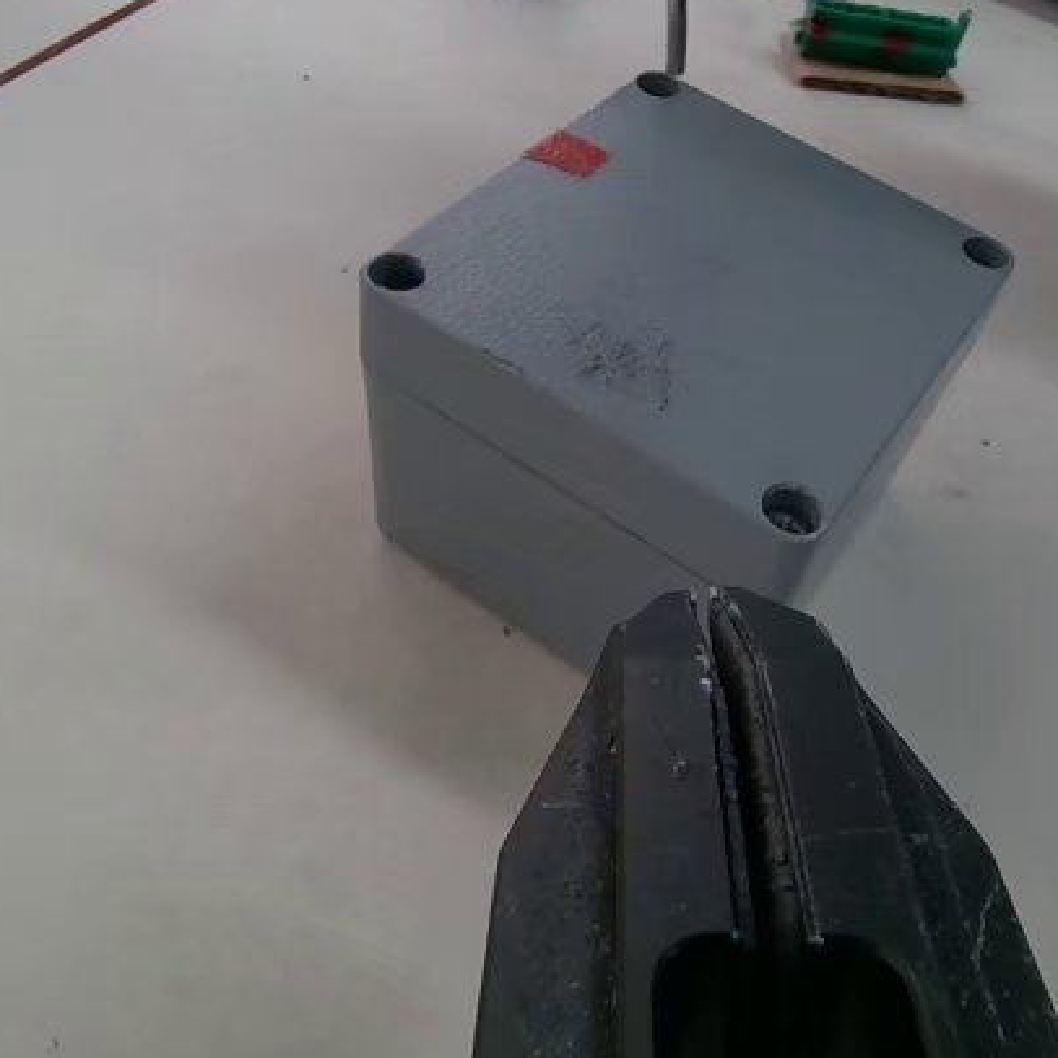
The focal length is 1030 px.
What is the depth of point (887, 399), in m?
0.14
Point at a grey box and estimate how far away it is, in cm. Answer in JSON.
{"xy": [666, 349], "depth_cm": 13.9}
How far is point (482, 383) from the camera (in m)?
0.14
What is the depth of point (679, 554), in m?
0.14
